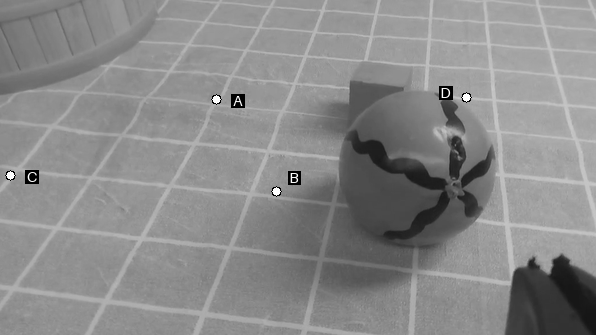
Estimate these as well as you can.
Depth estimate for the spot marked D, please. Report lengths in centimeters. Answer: 37.6 cm.
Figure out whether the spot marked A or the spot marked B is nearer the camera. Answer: The spot marked B.
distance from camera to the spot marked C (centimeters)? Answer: 34.3 cm.
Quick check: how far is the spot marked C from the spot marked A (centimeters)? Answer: 14.1 cm.
